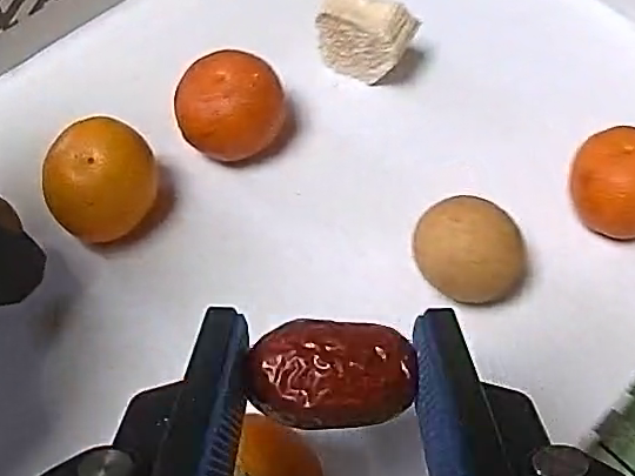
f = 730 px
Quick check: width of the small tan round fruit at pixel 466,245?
2.9 centimetres wide.
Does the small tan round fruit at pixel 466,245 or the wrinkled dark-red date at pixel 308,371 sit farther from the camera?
The small tan round fruit.
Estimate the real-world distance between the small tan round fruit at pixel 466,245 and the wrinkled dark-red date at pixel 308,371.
Roughly 6.7 centimetres in a straight line.
